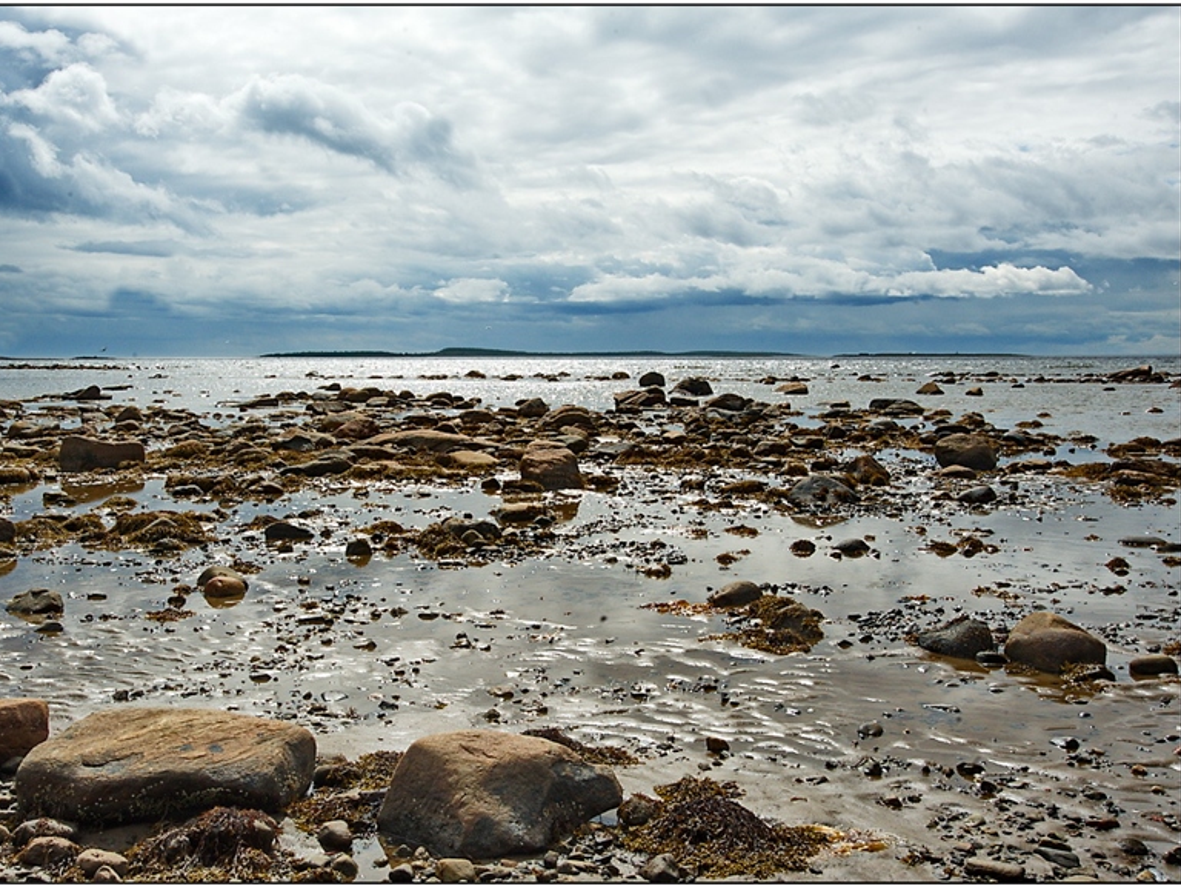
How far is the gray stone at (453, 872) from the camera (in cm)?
589.1
